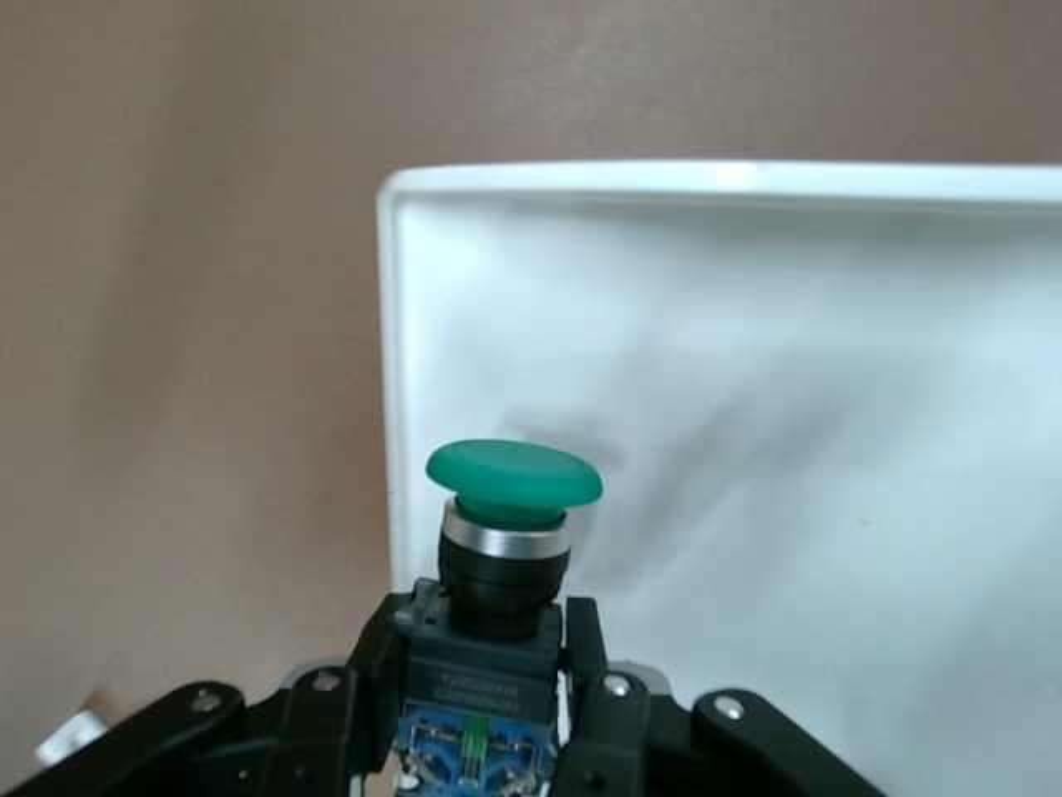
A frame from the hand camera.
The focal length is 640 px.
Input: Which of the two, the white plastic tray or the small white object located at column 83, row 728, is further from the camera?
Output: The small white object
